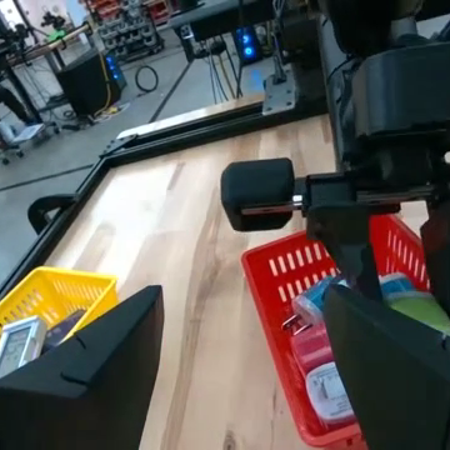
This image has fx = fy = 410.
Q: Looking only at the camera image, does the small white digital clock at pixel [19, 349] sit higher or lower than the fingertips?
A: The small white digital clock at pixel [19, 349] is lower in the camera image.
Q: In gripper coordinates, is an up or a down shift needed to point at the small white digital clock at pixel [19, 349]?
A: In the gripper's frame, the vertical direction toward the small white digital clock at pixel [19, 349] is down.
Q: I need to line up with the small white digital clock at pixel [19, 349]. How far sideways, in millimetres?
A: It comes to 151 mm left.
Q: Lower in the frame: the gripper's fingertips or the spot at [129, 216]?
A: The gripper's fingertips are lower in the frame.
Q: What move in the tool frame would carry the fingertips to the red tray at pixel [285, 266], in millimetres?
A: In the end effector's frame, the offset from the fingertips to the red tray at pixel [285, 266] is 43 mm right, 68 mm down and 164 mm forward.
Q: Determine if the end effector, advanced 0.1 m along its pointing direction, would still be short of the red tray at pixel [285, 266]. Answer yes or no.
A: yes
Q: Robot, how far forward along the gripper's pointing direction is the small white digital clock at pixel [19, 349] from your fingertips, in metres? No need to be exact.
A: The small white digital clock at pixel [19, 349] is 0.15 m ahead.
